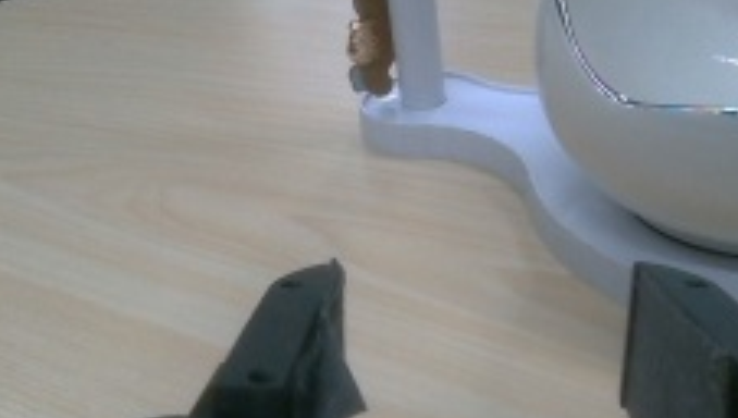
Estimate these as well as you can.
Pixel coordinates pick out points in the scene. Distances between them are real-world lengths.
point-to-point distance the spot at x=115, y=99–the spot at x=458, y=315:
266 millimetres
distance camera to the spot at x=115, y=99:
404 millimetres
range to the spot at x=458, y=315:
217 millimetres
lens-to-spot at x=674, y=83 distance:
224 millimetres
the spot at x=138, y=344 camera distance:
229 millimetres
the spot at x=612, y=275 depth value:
210 millimetres
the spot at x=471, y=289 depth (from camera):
226 millimetres
